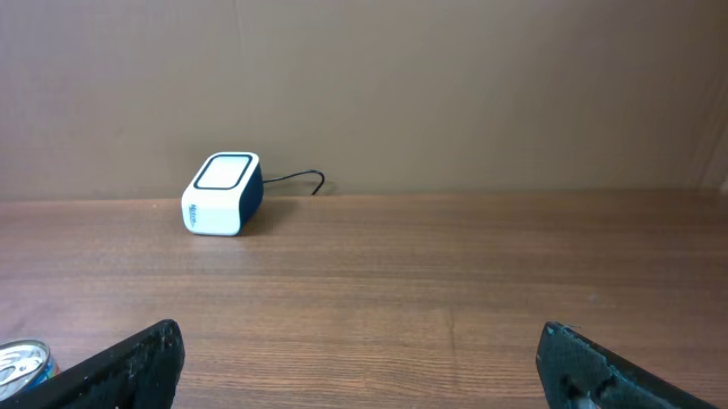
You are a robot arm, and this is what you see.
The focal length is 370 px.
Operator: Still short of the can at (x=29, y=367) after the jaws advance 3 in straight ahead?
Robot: Yes
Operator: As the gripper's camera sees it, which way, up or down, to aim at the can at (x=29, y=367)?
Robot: To point straight at the can at (x=29, y=367), the robot's hand shifts in its camera picture down.
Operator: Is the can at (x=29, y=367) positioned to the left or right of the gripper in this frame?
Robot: The can at (x=29, y=367) is positioned to the gripper's left.
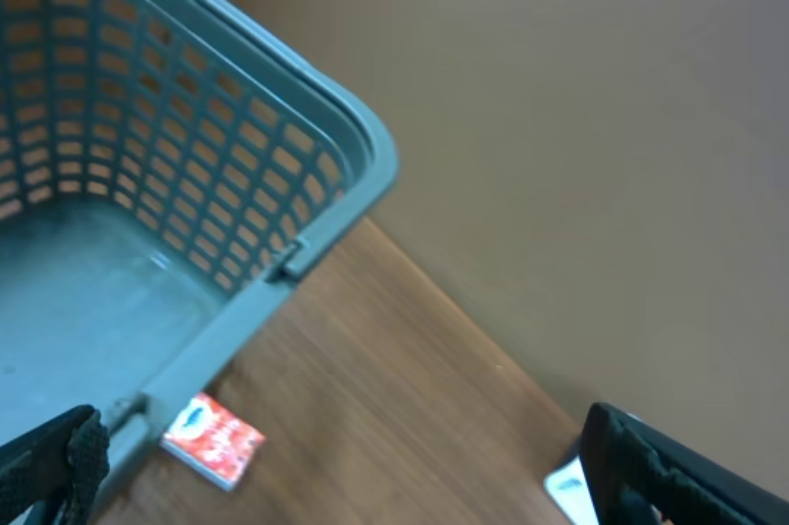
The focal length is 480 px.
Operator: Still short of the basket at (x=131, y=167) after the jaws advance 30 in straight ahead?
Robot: No
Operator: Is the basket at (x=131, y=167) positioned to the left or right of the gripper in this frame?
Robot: The basket at (x=131, y=167) is positioned to the gripper's left.
